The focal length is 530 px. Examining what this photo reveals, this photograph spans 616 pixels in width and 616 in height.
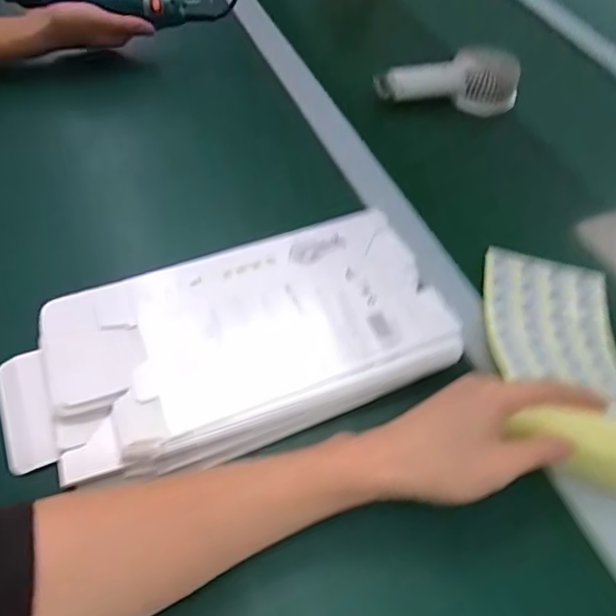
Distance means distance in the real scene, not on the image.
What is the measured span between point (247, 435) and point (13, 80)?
20.78 inches

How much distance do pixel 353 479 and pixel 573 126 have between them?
2230 millimetres

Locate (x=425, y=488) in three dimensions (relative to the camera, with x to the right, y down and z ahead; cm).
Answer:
(7.0, 10.8, 31.2)

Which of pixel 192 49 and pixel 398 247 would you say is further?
pixel 192 49

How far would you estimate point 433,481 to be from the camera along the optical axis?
31.2cm

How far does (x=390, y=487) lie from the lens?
12.22 inches

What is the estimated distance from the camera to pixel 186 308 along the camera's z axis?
15.72 inches

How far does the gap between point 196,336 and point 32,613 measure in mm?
190

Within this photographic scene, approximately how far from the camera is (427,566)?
1.046ft

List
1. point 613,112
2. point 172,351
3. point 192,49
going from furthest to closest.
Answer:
1. point 613,112
2. point 192,49
3. point 172,351

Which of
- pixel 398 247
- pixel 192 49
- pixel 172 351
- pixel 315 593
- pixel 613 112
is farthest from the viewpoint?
pixel 613 112

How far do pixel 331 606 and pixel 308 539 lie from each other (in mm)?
40

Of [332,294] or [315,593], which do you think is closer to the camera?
[315,593]

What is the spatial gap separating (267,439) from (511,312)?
0.232 meters

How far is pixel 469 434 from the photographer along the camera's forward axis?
0.315m

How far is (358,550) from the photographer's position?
1.053ft

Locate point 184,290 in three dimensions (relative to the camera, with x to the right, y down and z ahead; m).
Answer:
(-0.096, -0.013, 0.408)

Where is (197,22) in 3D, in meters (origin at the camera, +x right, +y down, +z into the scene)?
(-0.128, -0.331, 0.608)

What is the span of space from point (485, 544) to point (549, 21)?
1.774m

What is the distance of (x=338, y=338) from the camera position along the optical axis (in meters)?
0.392

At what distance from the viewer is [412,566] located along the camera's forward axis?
31.9 cm

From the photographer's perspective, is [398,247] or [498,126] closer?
[398,247]

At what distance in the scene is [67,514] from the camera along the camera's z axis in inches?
11.15
